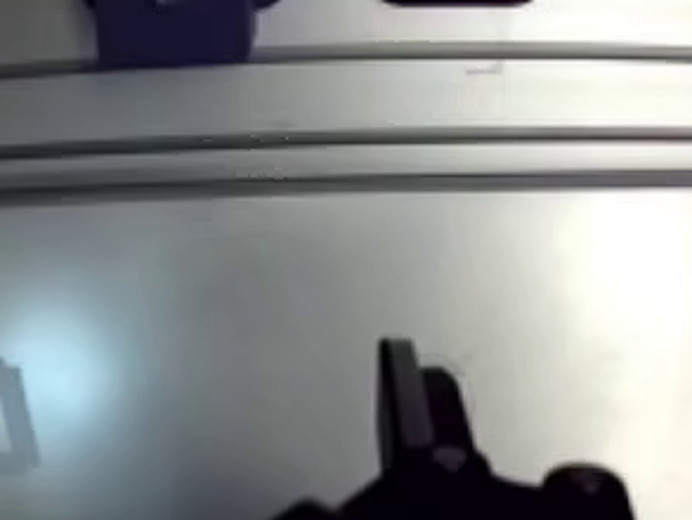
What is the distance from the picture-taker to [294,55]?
505 millimetres

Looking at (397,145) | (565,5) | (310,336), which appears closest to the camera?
(565,5)

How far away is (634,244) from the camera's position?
0.540 meters

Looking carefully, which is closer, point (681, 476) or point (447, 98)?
point (447, 98)

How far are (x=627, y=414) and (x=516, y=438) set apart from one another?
7.8 cm

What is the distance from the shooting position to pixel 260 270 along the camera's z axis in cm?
54.1

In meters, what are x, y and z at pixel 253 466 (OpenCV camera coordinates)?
(-0.062, 0.140, 0.602)

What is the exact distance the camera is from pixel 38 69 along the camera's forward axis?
0.502m

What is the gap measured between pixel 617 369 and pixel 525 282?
0.094 m

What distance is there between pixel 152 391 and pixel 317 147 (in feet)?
0.627

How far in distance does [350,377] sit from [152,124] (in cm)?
20.1

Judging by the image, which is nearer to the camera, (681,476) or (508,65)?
(508,65)

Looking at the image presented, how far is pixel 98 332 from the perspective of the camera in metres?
0.555

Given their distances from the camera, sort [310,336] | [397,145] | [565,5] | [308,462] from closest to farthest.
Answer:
[565,5] < [397,145] < [310,336] < [308,462]

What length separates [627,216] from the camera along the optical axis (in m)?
0.533

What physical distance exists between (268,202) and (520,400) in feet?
0.698

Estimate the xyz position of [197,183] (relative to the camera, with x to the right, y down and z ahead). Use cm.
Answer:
(-8.8, -4.5, 52.9)

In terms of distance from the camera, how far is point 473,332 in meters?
0.562

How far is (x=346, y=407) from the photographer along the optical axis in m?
0.584

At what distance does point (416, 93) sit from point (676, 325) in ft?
0.749

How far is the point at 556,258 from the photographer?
54.3 centimetres

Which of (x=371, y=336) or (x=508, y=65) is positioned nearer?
(x=508, y=65)

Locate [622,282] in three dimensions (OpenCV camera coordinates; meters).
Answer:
(0.173, 0.014, 0.551)
